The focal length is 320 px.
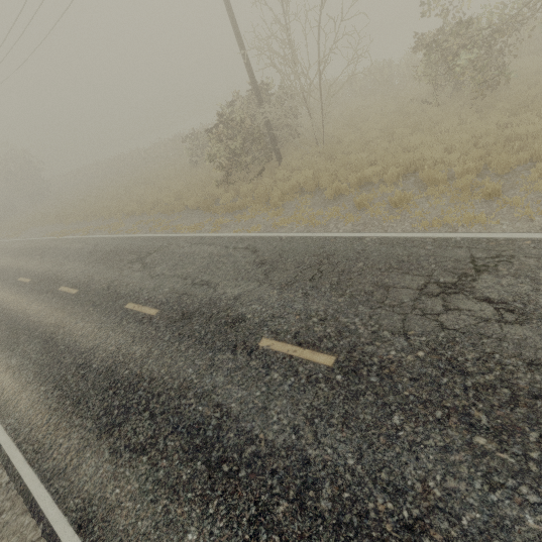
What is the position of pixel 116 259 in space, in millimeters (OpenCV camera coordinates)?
(-5939, -462, 12546)

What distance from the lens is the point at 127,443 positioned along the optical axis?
542cm

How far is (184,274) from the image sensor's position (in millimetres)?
9395

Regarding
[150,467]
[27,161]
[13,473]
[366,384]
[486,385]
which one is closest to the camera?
[486,385]

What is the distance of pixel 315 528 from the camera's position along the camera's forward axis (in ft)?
11.6

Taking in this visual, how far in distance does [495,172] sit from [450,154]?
177 cm

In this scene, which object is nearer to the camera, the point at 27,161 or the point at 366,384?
the point at 366,384

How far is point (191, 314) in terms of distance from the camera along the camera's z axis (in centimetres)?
757

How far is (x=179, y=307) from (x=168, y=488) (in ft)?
13.5

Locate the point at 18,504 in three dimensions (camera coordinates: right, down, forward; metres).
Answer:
(-4.13, 3.81, 5.55)

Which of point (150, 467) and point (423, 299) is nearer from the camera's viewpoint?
point (150, 467)

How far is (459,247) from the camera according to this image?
610cm

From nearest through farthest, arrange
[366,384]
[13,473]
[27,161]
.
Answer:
[366,384] < [13,473] < [27,161]

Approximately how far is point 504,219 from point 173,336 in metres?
7.39

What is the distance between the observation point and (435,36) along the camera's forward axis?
39.7 feet

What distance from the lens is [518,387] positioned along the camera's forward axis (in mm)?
3794

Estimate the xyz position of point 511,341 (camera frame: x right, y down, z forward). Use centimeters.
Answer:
(317, 92, 424)

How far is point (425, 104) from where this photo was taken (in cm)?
1345

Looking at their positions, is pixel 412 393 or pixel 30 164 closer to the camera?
pixel 412 393

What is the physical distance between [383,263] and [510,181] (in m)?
4.06
